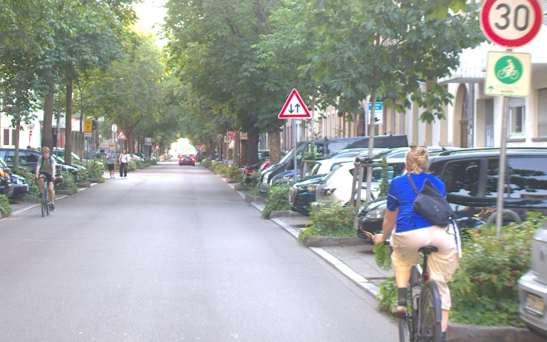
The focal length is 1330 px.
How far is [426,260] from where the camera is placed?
9065 mm

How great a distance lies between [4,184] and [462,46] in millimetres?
15604

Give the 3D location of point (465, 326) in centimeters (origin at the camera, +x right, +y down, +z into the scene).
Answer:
(132, 106, 919)

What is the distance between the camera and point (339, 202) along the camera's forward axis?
24418 mm

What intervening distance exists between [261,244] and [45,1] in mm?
9320

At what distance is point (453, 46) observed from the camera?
23824 millimetres

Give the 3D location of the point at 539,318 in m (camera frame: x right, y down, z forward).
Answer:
(1.89, 1.04, 9.51)

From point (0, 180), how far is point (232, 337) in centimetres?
2467

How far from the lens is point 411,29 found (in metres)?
23.2

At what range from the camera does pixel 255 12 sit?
44009 mm

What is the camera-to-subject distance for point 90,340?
36.4ft

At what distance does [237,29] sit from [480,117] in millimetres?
9610

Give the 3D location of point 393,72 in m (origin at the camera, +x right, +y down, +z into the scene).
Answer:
(2.12, -1.74, 23.56)

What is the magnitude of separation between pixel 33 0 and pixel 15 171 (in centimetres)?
456

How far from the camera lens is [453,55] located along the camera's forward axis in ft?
77.7

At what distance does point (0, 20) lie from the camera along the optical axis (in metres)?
34.7

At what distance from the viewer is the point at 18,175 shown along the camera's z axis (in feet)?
117
